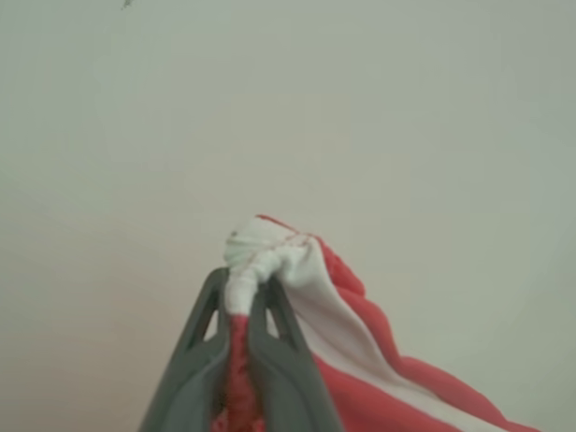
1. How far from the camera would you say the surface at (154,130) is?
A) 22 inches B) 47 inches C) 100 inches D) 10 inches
D
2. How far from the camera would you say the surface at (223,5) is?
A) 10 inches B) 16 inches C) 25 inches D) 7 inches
A
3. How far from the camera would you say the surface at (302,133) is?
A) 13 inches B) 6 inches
A
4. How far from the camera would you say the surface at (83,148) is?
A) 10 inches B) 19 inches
A
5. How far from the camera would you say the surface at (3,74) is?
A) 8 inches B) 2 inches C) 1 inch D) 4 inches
A
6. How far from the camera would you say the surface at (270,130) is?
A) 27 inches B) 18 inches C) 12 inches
C
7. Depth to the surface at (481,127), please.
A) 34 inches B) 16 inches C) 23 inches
B
